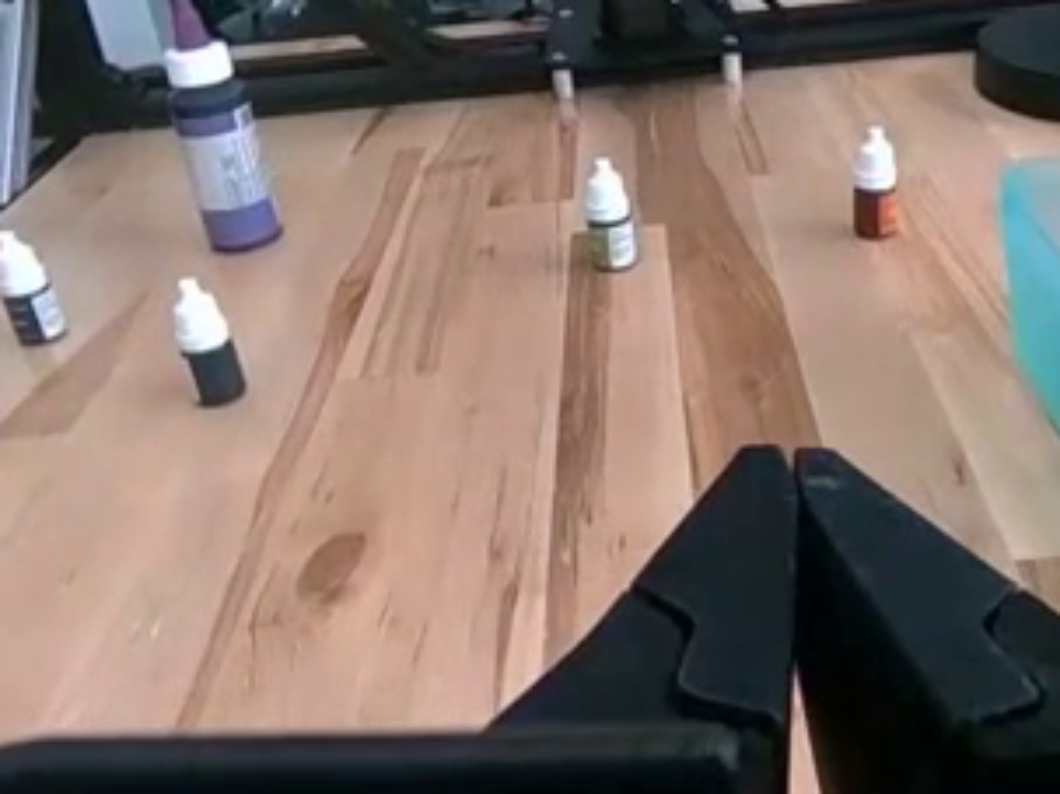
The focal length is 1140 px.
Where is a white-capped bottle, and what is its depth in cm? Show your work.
Location: (22, 278)
Edges: (8, 232), (44, 342)
Span in the image = √((44 - 8)² + (342 - 232)²) = 116 px
True span ≈ 4.8 cm
Depth = focal length × true span / span in the image = 1140 × 4.8 / 116 = 47.2 cm
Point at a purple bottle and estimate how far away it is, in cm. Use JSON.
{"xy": [208, 103], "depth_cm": 51.7}
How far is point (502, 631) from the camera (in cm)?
31.1
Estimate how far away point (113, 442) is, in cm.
41.2
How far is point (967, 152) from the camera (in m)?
0.585
